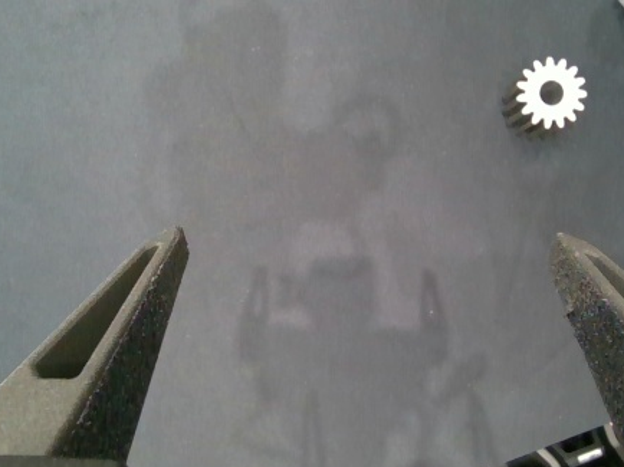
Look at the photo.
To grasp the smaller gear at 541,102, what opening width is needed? 1.6 in.
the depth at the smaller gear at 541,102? 11.0 in.
